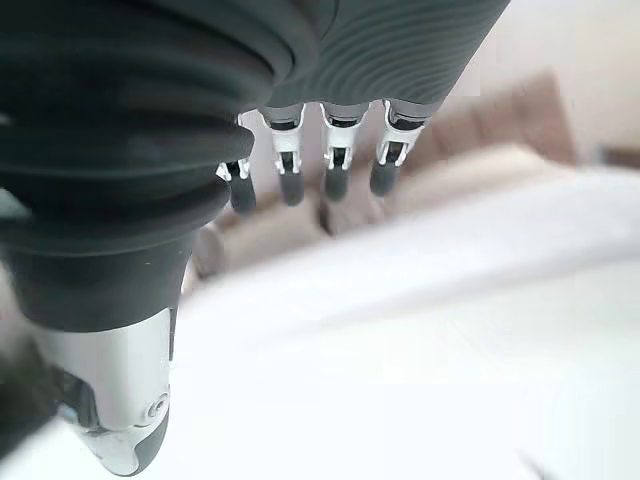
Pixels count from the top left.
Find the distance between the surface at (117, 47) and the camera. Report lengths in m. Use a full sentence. Along the camera's viewing axis, the surface at (117, 47) is 0.042 metres out.
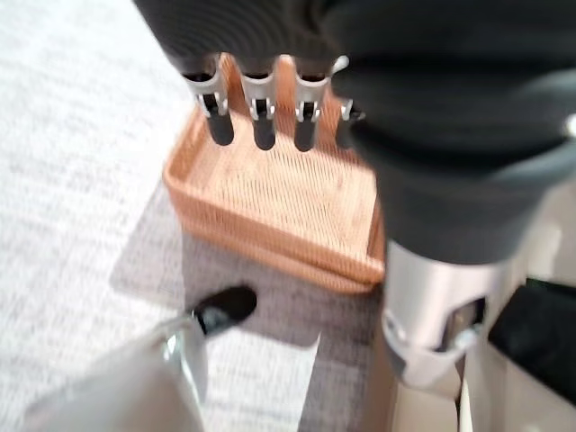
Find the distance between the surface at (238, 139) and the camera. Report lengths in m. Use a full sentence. Along the camera's viewing axis, the surface at (238, 139) is 0.577 metres out.
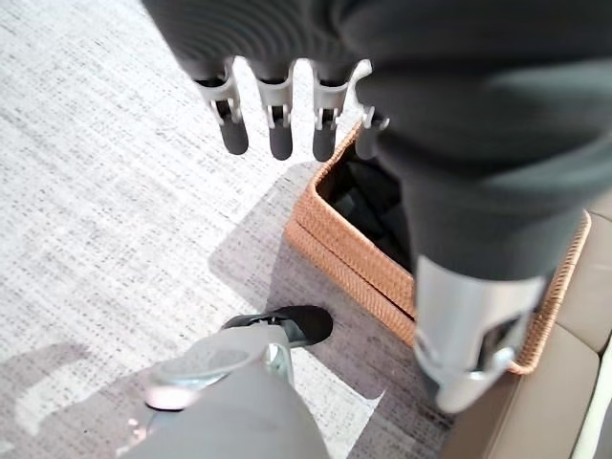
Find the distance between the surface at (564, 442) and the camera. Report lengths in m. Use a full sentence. Along the camera's viewing axis, the surface at (564, 442) is 0.379 metres out.
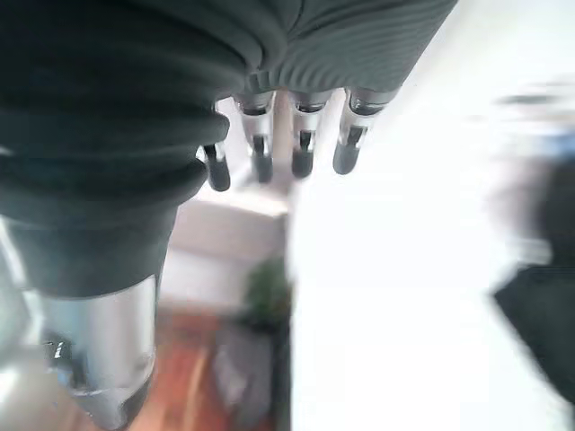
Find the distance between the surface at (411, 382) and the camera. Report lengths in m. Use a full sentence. Along the camera's viewing axis, the surface at (411, 382) is 0.596 metres out.
